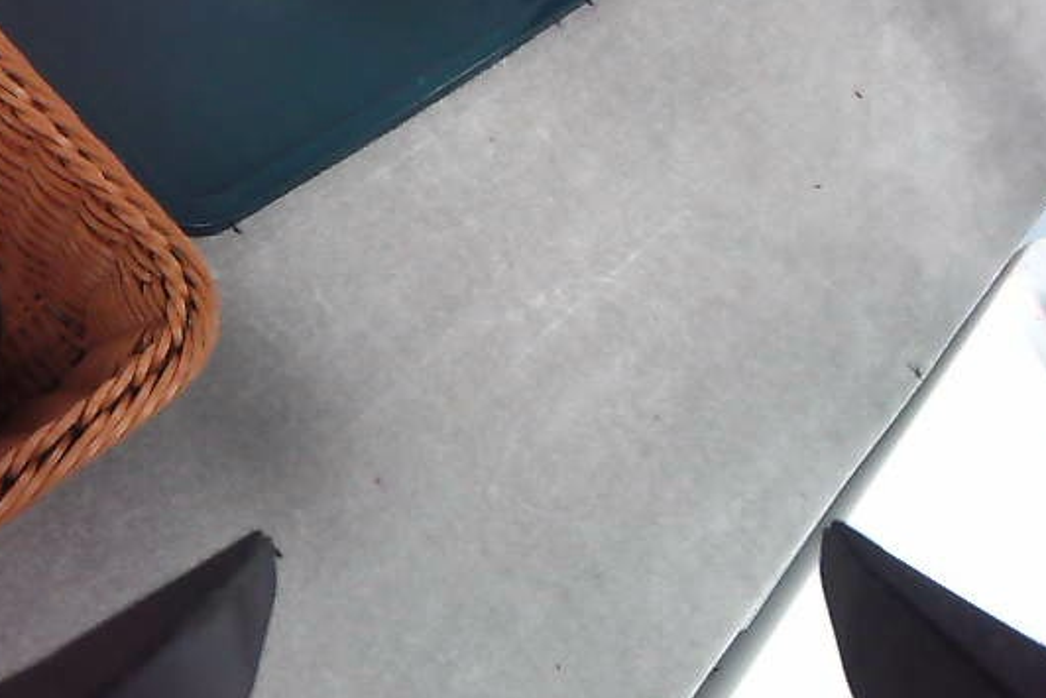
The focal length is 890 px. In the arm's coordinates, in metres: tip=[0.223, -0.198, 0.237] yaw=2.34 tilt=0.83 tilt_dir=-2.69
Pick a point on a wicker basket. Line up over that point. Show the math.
Wicker basket: pixel (107, 291)
Going straight down, the gripper lands at: (352, 661)
Offset right in the image ≈ -0.092 m
Offset up in the image ≈ 0.105 m
Image right, in the arm's axes = (cos(yaw), sin(yaw)) = (cos(2.34), sin(2.34)) = (-0.696, 0.718)
Image up, in the arm's axes = (-sin(yaw), cos(yaw)) = (-0.718, -0.696)
Move = offset right · image right + offset up · image up = -0.092 · (-0.696, 0.718) + 0.105 · (-0.718, -0.696) = (-0.011, -0.139) m
Goal = tip + move = (0.223, -0.198) + (-0.011, -0.139) = (0.212, -0.337) m
Distance to move = √((-0.011)² + (-0.139)²) = 0.139 m
Lined up already (within 0.02 m)? 0.139 ≥ 0.02, so no
